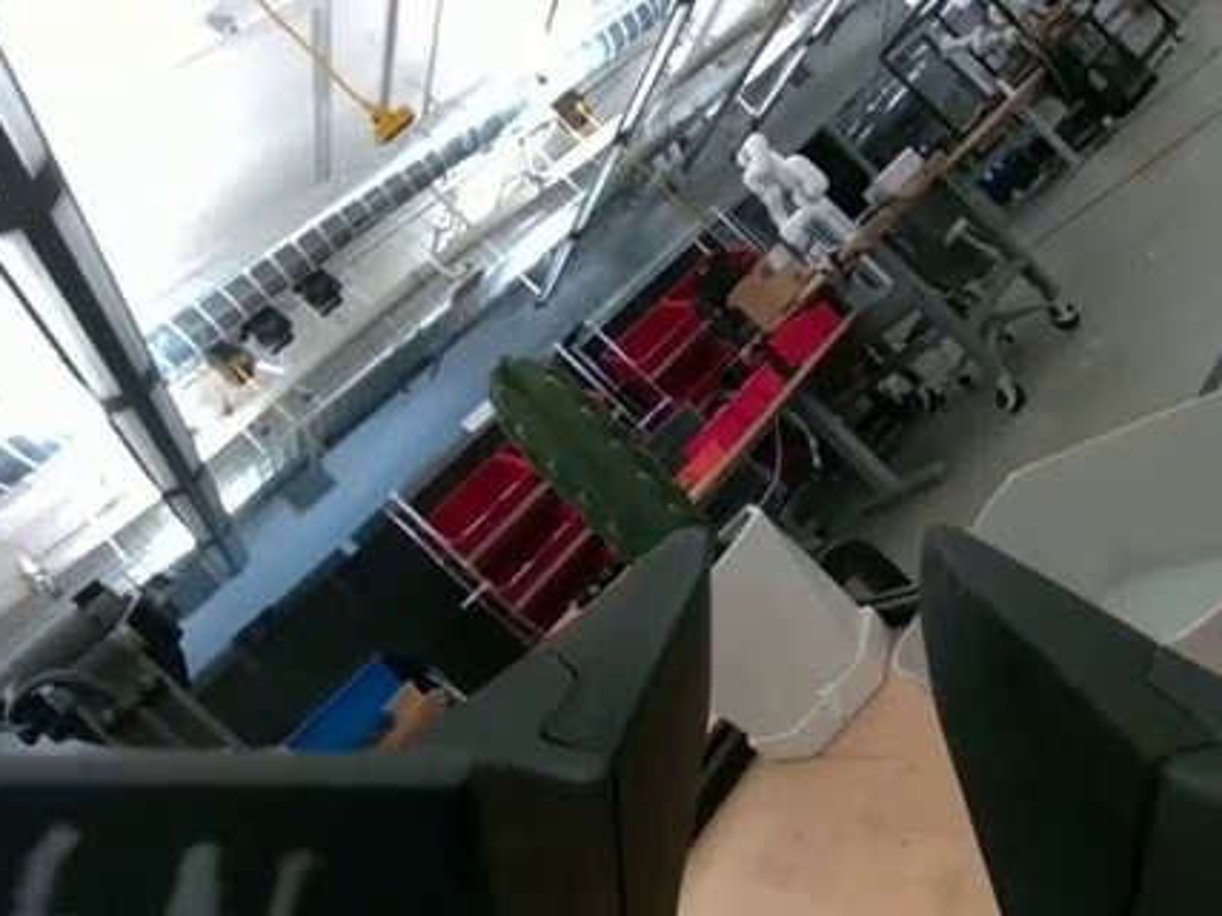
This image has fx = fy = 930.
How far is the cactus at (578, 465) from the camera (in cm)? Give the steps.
True size ≈ 6.4 cm
Opposite edges: (554, 489), (620, 426)
Size in pixels = √((620 − 554)² + (489 − 426)²) = 91 px
Distance from the camera = focal length × true size ÷ size in pixels = 930 × 6.4 ÷ 91 = 65.4 cm
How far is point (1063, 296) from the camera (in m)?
4.163
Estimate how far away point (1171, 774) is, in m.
0.057
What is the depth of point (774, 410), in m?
3.587
